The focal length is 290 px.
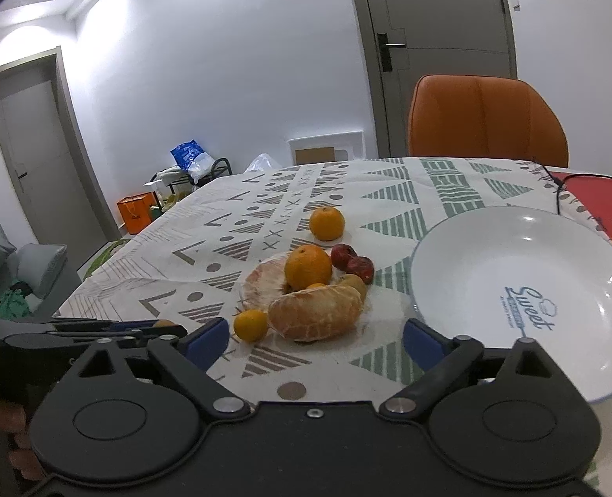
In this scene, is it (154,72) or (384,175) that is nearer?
(384,175)

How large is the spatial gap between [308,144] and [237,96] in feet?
1.84

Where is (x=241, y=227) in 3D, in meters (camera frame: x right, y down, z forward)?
(-0.085, -0.028, 0.380)

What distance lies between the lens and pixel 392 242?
11.23 inches

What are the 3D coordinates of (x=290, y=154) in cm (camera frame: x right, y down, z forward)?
(-9.7, -59.1, 177.1)

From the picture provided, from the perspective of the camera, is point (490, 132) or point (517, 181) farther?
point (490, 132)

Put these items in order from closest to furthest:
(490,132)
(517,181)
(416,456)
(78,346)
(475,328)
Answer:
1. (416,456)
2. (78,346)
3. (475,328)
4. (517,181)
5. (490,132)

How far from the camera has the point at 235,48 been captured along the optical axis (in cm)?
145.9

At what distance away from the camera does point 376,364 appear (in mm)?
178

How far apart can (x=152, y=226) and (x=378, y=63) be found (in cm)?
147.3

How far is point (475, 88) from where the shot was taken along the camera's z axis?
1.995 feet

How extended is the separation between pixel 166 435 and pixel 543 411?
0.08 metres

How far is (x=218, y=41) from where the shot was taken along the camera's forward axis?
144.2cm

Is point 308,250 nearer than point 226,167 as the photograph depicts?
Yes

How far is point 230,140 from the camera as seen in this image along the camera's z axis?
183.3 cm

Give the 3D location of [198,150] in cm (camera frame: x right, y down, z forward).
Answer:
(-75.7, -69.0, 188.1)

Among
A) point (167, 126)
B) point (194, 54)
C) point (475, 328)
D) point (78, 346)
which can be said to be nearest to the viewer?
point (78, 346)

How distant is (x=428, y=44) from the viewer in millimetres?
1194

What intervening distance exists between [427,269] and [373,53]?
5.183ft

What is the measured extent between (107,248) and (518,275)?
2962 mm

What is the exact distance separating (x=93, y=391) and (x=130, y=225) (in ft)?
9.18

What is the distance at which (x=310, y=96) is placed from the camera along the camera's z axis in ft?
5.10

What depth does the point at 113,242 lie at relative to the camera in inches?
93.96
